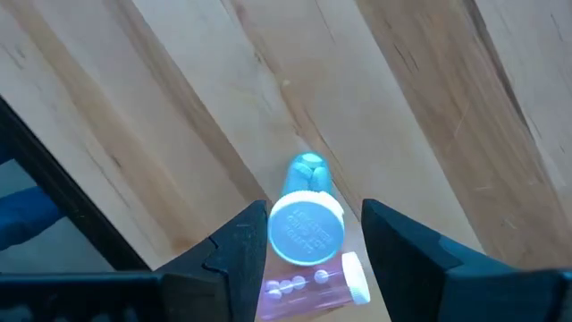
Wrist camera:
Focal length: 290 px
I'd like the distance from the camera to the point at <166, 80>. 147mm
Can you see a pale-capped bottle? yes
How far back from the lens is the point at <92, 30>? 142mm
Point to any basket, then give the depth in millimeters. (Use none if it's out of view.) none
